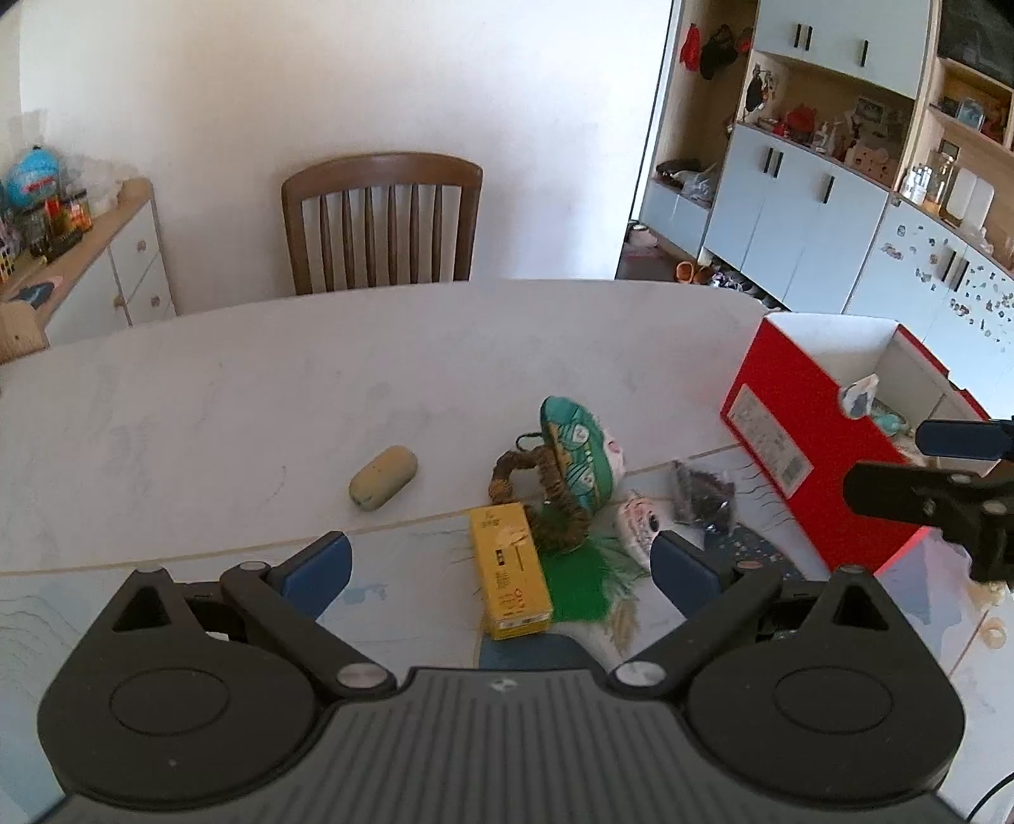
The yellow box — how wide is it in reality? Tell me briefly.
1.3 inches wide.
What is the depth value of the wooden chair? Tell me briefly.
Roughly 40.1 inches from the viewpoint.
